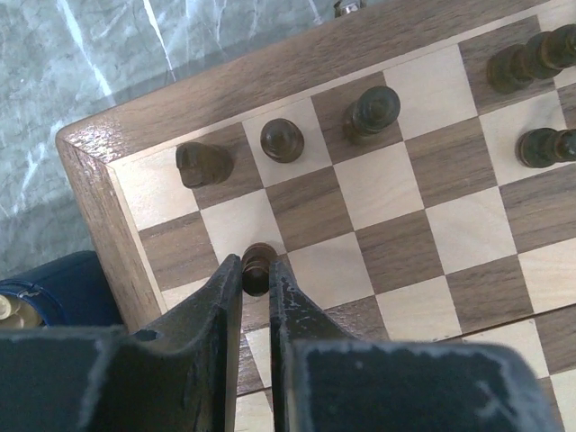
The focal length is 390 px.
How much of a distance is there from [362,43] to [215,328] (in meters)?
0.129

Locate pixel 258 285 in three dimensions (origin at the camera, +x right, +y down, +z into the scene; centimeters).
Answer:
(-1.1, 2.5, 13.9)

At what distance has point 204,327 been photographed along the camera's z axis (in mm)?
81

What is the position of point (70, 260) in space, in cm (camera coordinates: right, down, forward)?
(-10.6, 2.2, 18.5)

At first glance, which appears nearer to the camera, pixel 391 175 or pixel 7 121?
pixel 391 175

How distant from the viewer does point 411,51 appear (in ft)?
0.515

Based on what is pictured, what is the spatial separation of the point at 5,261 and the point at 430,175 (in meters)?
0.224

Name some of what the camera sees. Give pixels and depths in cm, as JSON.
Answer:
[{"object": "dark pawn", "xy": [257, 258], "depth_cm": 15.4}]

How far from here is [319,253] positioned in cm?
17.0

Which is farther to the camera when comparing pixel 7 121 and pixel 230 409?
pixel 7 121

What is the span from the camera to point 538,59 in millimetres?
128

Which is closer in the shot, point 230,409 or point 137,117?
point 230,409

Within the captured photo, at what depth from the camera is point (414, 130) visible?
16.1 centimetres

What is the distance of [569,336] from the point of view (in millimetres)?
168

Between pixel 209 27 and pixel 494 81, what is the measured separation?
0.128 metres

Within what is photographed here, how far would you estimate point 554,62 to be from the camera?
123 millimetres

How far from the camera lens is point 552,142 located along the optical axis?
14.2 cm

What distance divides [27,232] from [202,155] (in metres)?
0.135
